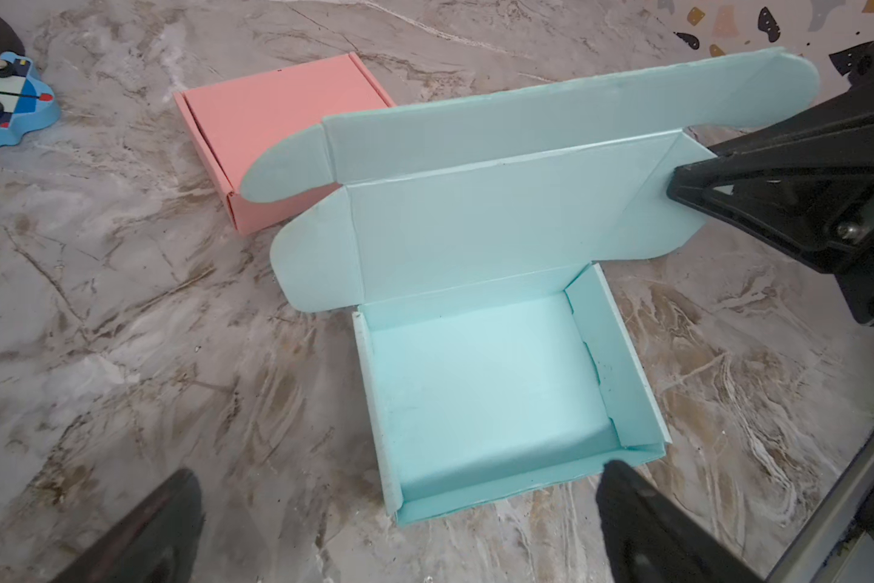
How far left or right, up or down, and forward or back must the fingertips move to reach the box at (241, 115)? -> 11.2 cm to the left, then 4.1 cm up, then 25.7 cm forward
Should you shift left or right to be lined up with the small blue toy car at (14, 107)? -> left
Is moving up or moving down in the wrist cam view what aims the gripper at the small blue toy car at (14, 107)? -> up
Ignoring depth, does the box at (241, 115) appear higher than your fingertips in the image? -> yes
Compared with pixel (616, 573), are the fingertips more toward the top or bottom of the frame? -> top
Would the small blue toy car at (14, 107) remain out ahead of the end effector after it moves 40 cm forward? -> no
